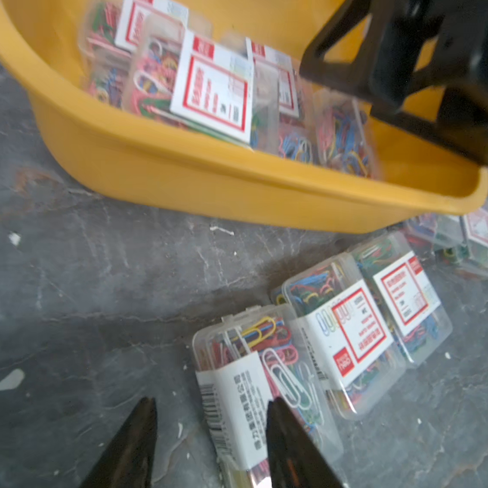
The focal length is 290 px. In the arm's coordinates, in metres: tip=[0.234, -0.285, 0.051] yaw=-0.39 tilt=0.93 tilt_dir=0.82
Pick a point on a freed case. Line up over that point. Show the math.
Freed case: at (254, 374)
Spot straight below the gripper: (174, 395)
Gap right in the picture ~ 0.027 m
Gap up in the picture ~ 0.008 m
Picture right, in the arm's axes = (cos(yaw), sin(yaw)) = (cos(-0.39), sin(-0.39)) = (0.925, -0.380)
Picture up, in the arm's axes = (-sin(yaw), cos(yaw)) = (0.380, 0.925)
Move = gap right * picture right + gap up * picture up = 0.027 * (0.925, -0.380) + 0.008 * (0.380, 0.925) = (0.028, -0.003) m
New position = tip + move = (0.234, -0.285) + (0.028, -0.003) = (0.262, -0.288) m
Distance to move = sqrt(0.028**2 + (-0.003)**2) = 0.028 m
Already lined up (within 0.02 m)? 0.028 >= 0.02, so no
